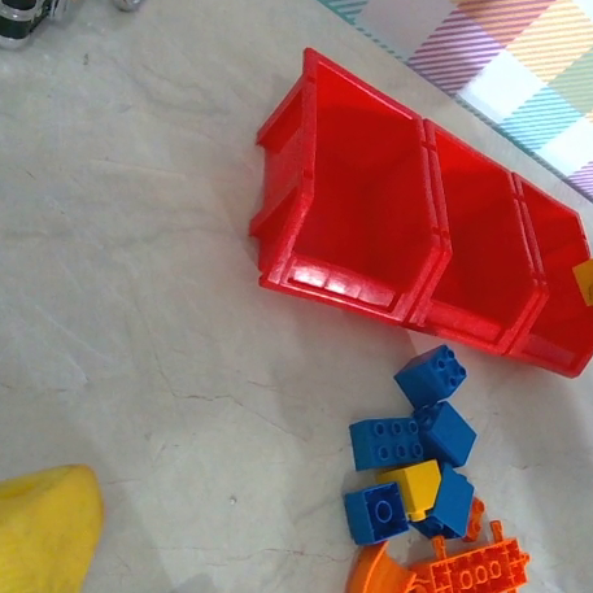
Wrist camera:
If a level laser beam moves upward across the image from its bottom, which of the blue brick seen at (386, 443) or the orange lego seen at (459, 581) does it cross first? -> the orange lego
Left or right: which direction should I push the orange lego seen at (459, 581) to close its gap with the photo's centre line? -> left
Which direction of camera yaw, left or right, would take the blue cube seen at (445, 520) farther from the middle of the image? -> left
